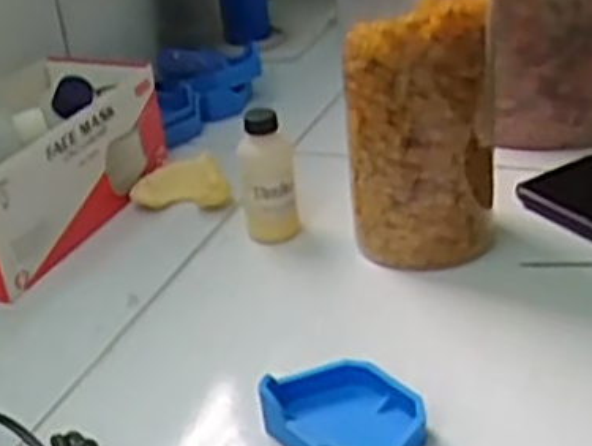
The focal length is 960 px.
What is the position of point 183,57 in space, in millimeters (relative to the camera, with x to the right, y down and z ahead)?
(-97, -142, 826)

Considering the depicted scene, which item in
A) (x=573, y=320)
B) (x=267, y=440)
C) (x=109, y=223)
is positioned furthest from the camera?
(x=109, y=223)

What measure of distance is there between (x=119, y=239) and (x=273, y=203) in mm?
125

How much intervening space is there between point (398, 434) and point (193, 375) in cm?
21.8

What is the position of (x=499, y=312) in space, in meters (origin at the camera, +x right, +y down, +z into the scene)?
(0.116, 0.051, 0.549)

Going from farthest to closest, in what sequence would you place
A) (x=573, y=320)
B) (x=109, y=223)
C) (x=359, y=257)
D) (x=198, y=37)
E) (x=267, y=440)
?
1. (x=198, y=37)
2. (x=109, y=223)
3. (x=359, y=257)
4. (x=573, y=320)
5. (x=267, y=440)

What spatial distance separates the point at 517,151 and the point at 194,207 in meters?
0.239

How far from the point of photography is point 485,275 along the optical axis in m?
0.577

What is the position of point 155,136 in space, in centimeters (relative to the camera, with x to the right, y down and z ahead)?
(-10.8, -6.6, 73.2)

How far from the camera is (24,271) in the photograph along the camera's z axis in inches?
23.53

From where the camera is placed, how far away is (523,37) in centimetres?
68.2

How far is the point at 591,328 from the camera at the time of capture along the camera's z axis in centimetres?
52.2

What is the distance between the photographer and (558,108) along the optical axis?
705 millimetres

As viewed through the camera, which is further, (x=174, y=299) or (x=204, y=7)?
(x=204, y=7)

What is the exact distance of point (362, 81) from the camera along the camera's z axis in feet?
1.785

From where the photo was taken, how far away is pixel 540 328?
0.531 m

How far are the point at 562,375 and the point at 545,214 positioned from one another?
0.139m

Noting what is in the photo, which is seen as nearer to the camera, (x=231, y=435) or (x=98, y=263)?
(x=231, y=435)

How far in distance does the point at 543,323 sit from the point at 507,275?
0.053m

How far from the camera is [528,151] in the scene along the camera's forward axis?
0.718 meters

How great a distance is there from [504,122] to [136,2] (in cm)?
38.3

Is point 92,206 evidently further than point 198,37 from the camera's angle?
No

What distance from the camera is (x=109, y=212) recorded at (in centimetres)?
68.2
